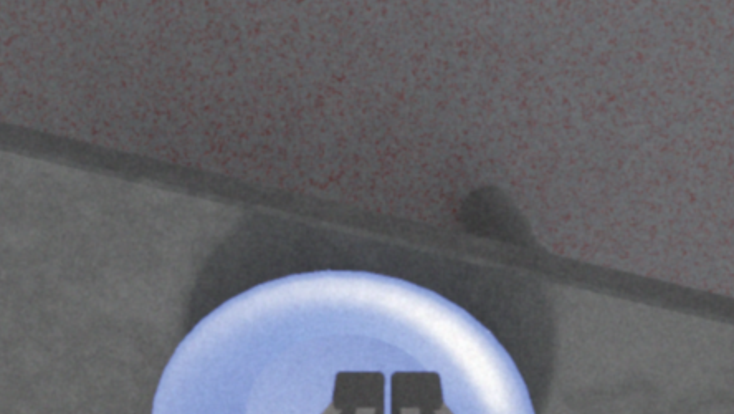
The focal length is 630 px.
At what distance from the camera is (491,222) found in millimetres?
764

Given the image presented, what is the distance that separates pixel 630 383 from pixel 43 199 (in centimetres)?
23.6

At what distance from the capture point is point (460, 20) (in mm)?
843

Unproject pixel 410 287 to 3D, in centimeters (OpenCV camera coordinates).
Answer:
(1.6, 2.8, 22.1)

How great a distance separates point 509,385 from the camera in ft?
0.759

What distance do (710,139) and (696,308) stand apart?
0.737 meters

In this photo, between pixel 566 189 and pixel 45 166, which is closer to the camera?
pixel 45 166

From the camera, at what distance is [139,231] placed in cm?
24.0

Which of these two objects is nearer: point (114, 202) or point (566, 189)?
point (114, 202)

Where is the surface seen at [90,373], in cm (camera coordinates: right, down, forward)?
(-11.1, 6.7, 26.0)

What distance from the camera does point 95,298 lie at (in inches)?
9.83

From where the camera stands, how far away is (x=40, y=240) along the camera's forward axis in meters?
0.244

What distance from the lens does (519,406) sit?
23.3cm

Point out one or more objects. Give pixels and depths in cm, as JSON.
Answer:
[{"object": "plate", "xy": [293, 361], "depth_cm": 24.9}]

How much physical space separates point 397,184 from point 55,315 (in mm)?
688

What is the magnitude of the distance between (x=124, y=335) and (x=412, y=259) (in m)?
0.118

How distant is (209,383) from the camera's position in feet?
0.800
